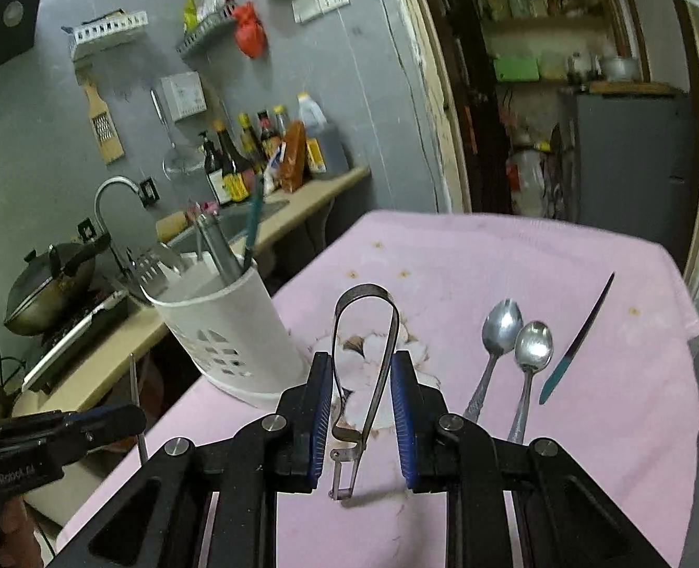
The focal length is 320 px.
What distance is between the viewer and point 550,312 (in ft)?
0.848

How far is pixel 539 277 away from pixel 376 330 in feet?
0.599

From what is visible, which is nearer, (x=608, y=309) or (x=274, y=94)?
(x=608, y=309)

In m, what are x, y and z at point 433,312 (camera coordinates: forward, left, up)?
(0.310, -0.083, -0.029)

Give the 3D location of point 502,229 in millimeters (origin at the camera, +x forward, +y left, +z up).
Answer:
(378, -198, 70)

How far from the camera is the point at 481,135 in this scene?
4.160 ft

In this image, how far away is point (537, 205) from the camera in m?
1.375

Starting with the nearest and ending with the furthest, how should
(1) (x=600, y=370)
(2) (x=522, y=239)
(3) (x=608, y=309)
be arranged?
(1) (x=600, y=370) → (3) (x=608, y=309) → (2) (x=522, y=239)

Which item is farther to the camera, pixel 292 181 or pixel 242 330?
pixel 292 181

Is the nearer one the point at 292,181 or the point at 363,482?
the point at 363,482

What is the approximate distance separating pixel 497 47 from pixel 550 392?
6.434ft

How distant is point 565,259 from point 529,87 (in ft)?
5.649

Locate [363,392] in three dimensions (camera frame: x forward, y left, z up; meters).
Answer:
(0.259, -0.011, -0.091)

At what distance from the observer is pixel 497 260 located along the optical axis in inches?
13.31

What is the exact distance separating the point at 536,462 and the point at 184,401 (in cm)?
34.2

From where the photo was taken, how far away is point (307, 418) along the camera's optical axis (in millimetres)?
83

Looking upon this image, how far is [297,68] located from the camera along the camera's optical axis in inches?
29.29

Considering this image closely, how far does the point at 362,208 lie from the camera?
934mm

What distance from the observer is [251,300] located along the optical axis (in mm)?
216

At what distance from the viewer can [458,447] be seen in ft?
0.231

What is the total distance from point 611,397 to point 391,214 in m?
0.398

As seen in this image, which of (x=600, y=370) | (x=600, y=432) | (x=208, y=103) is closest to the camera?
(x=600, y=432)

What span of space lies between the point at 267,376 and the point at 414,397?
180 millimetres
